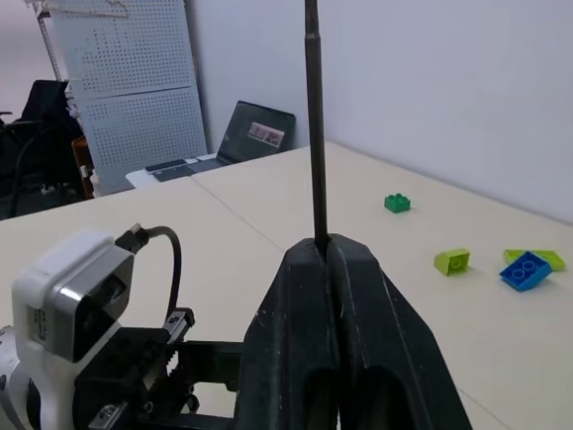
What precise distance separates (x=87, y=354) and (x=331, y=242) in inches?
5.80

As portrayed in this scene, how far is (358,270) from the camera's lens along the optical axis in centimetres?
7.6

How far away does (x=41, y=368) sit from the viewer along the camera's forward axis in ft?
0.532

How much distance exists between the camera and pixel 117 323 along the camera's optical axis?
199 mm

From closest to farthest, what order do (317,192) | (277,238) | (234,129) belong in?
(317,192), (277,238), (234,129)

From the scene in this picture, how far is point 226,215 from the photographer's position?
0.679 m

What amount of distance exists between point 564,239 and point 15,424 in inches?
25.32

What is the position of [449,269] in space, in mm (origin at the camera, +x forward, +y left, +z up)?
(489, -205, -69)

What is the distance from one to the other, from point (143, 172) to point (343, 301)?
4.420 feet

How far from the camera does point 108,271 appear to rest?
165mm

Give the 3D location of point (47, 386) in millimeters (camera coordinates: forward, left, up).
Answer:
(166, 104, -75)

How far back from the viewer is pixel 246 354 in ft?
0.206

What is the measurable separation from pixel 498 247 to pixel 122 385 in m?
0.523

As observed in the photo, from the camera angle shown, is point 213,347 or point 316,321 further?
point 213,347

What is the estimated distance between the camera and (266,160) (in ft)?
2.999

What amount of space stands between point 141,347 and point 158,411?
32 millimetres

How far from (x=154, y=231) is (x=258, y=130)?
1.027 metres

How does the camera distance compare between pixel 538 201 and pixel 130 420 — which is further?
pixel 538 201

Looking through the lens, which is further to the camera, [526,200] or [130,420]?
[526,200]

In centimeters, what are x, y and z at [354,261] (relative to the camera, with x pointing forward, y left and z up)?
(7.8, -1.4, -0.9)

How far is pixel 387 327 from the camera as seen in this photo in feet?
0.210

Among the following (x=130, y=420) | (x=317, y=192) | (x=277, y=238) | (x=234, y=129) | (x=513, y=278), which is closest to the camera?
(x=317, y=192)

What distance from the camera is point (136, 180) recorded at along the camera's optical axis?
4.103ft
